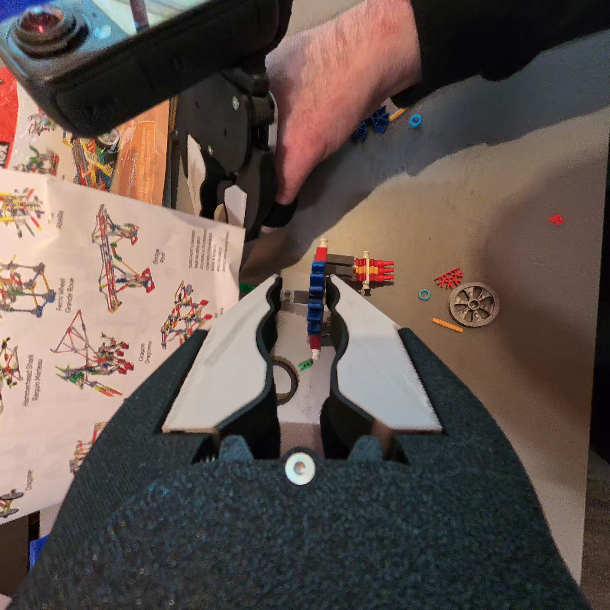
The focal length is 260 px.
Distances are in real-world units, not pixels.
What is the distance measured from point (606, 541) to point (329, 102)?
1791 mm

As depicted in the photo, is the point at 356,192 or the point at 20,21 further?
the point at 356,192

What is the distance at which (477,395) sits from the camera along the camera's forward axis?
0.23 m

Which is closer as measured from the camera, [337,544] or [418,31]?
[337,544]

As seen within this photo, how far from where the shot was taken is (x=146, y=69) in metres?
0.10

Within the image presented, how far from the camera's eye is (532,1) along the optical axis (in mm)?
134

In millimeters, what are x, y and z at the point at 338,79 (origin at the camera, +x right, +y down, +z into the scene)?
(20, -131, 149)

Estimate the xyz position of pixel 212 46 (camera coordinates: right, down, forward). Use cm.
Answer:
(-4.0, -11.1, 11.0)

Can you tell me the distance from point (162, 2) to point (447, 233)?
0.751 feet

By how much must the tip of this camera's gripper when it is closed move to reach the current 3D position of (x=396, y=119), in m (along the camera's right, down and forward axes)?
(0.084, -0.155, 0.084)

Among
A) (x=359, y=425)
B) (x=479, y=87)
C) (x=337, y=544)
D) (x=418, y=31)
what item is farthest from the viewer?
(x=479, y=87)

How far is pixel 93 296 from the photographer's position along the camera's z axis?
14.1cm

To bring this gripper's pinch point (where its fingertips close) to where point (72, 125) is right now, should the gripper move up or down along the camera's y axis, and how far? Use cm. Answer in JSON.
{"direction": "up", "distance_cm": 5.4}

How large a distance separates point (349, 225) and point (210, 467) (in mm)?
231

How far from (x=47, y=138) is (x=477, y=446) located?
490mm

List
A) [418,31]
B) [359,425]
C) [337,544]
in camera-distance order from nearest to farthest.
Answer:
1. [337,544]
2. [359,425]
3. [418,31]

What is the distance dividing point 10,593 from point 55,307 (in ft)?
1.45

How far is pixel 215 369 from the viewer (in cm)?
7.8

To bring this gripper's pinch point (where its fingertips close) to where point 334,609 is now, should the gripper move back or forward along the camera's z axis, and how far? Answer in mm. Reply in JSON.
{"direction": "back", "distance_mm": 116}

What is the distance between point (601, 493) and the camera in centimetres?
101.8

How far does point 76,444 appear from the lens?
142 mm

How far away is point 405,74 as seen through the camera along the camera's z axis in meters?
0.16

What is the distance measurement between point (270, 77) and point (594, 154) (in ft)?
0.84

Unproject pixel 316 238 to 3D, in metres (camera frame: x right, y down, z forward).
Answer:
(0.011, -0.066, 0.253)

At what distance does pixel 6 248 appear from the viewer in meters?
0.13

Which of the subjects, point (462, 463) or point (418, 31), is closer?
point (462, 463)

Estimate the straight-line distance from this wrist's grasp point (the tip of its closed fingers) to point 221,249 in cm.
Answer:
6.4
